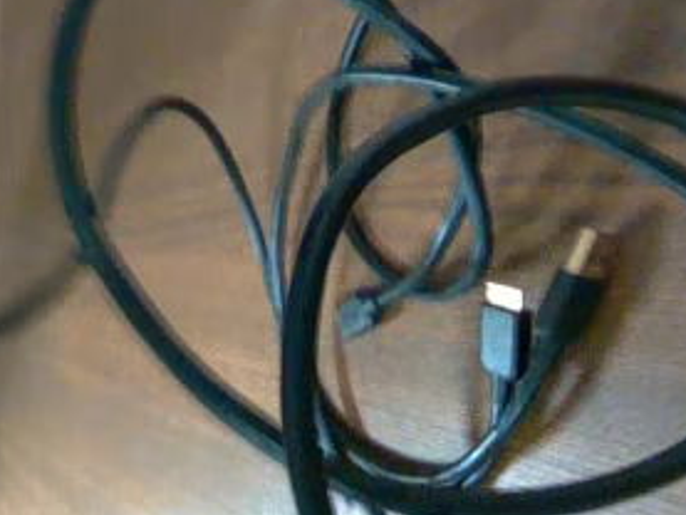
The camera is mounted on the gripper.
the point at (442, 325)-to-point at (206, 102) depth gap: 0.161 metres.
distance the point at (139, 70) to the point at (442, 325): 0.332 metres.
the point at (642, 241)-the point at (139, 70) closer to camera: The point at (642, 241).
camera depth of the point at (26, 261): 0.751 metres.
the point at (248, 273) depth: 0.392 metres.
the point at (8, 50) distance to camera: 0.859 metres.
